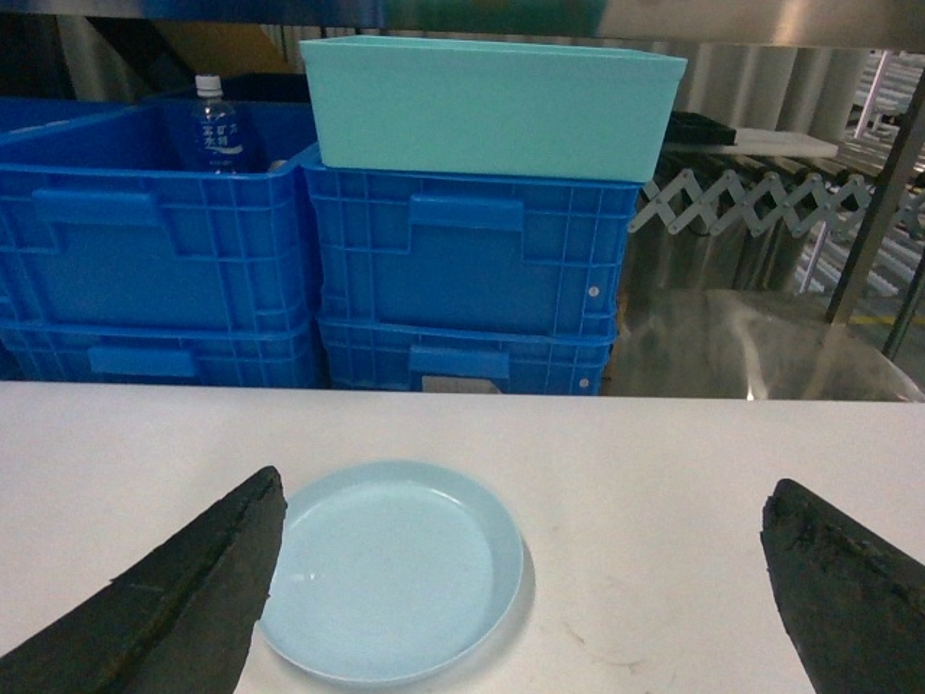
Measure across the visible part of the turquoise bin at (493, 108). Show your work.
Actual size ≈ 30.1 cm
Edge pixels: (313, 99), (668, 117)
Size in the image = √((668 - 313)² + (117 - 99)²) = 355 px
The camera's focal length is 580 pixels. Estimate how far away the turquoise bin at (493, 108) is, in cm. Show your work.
Depth = focal length · actual size / size in the image = 580 · 30.1 / 355 = 49.2 cm
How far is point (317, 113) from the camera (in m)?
0.496
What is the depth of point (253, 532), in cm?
8.6
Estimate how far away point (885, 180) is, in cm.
119.6
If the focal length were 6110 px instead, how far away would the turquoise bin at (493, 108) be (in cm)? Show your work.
Depth = focal length · actual size / size in the image = 6110 · 30.1 / 355 = 518.1 cm
